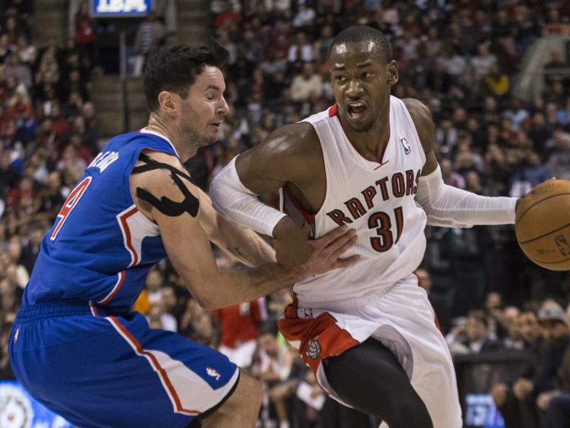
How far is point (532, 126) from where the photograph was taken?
34.6 ft

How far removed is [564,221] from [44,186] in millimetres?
8466

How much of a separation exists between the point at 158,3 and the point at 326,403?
10.1 m

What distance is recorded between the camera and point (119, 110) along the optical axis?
14795 mm

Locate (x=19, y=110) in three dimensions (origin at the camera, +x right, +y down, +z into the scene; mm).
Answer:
(-3849, -1498, 12866)

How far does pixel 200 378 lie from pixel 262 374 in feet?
15.0

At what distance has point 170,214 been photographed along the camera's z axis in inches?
121

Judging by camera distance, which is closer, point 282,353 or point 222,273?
point 222,273

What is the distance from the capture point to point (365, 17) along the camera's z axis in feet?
45.2

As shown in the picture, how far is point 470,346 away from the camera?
289 inches

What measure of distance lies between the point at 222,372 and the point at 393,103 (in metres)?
1.47

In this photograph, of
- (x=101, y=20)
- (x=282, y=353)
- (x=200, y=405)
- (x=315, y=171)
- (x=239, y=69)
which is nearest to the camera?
(x=200, y=405)

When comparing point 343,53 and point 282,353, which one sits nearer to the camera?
point 343,53

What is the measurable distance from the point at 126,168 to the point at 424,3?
38.7 ft

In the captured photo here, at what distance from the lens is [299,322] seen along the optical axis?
3.83m

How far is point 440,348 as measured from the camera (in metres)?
3.78

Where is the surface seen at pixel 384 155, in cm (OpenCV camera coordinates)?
(42, -24, 368)

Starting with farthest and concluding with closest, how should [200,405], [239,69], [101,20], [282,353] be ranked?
[239,69]
[101,20]
[282,353]
[200,405]

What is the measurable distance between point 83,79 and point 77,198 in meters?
11.6

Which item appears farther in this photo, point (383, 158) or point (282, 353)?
point (282, 353)

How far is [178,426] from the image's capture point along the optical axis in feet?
10.0

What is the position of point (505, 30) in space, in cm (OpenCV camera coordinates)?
(337, -280, 1343)

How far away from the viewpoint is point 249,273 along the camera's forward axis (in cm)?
348
